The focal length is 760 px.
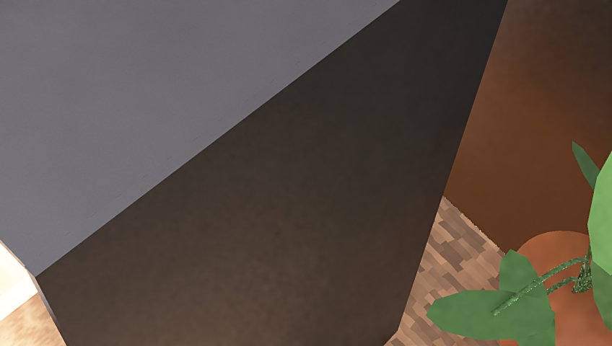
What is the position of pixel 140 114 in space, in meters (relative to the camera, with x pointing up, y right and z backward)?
(0.023, -0.064, -0.296)

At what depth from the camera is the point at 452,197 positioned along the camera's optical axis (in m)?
1.241

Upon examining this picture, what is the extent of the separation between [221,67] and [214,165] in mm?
42

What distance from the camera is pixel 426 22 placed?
379mm

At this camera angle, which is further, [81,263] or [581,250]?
[581,250]

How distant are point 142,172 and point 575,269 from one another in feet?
1.925

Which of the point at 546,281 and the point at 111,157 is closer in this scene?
the point at 111,157

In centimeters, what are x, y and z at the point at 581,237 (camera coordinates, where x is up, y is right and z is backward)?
(-6.6, 28.2, -77.9)

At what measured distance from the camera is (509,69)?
0.980 m

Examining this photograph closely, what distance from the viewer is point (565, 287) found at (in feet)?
2.443

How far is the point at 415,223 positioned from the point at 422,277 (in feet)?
0.938

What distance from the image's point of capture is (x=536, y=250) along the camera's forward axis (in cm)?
76.8

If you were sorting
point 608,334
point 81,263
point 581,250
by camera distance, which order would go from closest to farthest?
point 81,263 < point 608,334 < point 581,250

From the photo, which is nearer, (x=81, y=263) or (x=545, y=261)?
(x=81, y=263)

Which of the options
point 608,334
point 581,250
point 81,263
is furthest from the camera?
point 581,250

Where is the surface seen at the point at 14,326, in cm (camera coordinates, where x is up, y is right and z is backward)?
(-5.7, -10.8, -28.1)

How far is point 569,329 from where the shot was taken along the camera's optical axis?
71.8cm

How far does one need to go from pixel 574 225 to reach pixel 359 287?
54.3 centimetres

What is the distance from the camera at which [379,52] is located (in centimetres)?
35.8

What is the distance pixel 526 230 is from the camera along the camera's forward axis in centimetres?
112.3

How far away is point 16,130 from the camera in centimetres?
28.9

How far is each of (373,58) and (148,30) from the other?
10.4 cm

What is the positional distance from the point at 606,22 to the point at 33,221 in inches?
28.23
